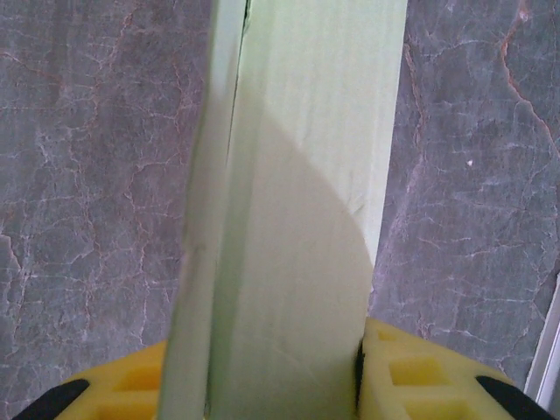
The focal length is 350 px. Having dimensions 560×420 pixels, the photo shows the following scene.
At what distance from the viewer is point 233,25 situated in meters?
0.067

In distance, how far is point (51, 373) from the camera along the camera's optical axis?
0.160 meters

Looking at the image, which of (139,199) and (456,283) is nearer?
(139,199)

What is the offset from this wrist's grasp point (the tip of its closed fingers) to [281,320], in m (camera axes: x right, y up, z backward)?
(0.000, 0.013, 0.026)

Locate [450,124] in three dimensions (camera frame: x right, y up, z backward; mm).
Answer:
(99, 49, -194)

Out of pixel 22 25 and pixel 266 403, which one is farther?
pixel 22 25

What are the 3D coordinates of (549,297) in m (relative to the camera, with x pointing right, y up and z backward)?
(0.158, -0.050, -0.197)

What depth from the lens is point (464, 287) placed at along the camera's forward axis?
191 millimetres

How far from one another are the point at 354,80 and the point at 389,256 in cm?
13.3

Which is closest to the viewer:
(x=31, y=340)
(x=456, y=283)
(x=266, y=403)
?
(x=266, y=403)

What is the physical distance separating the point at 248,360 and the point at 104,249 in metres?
0.127

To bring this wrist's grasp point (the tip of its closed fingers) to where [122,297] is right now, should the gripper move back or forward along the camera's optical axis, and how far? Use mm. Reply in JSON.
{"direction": "forward", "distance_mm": 72}

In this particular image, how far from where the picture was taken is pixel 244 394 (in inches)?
2.58

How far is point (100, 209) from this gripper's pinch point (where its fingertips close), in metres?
0.118

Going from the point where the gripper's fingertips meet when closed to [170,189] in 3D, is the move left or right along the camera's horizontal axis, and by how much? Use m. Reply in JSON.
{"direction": "left", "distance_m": 0.054}

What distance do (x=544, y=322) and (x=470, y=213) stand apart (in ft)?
0.251

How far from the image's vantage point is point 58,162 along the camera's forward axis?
0.164m

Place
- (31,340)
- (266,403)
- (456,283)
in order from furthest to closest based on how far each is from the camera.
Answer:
1. (456,283)
2. (31,340)
3. (266,403)

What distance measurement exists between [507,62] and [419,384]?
8.25 inches

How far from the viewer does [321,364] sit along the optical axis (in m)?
0.069

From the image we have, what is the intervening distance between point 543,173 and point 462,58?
83mm

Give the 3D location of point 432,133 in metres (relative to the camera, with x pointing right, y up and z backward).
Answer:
(0.088, 0.043, -0.192)

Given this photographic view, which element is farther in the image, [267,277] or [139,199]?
[139,199]

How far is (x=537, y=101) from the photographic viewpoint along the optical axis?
20.2 centimetres

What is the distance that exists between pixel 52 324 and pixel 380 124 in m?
0.171

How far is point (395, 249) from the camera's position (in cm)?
18.6

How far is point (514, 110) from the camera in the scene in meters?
0.200
